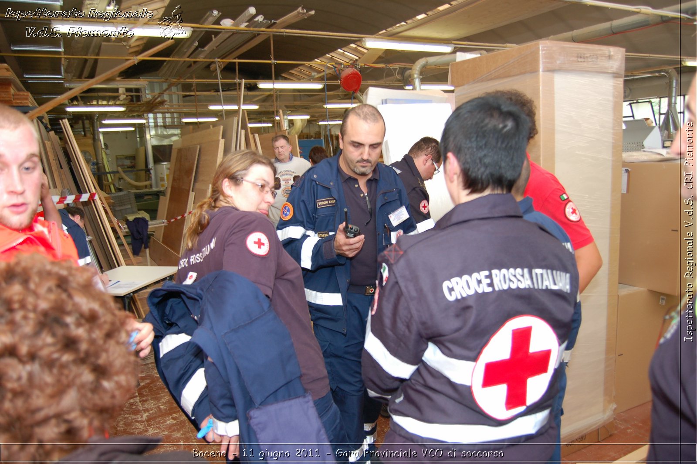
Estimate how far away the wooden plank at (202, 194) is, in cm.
649.6
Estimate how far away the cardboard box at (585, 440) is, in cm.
284.2
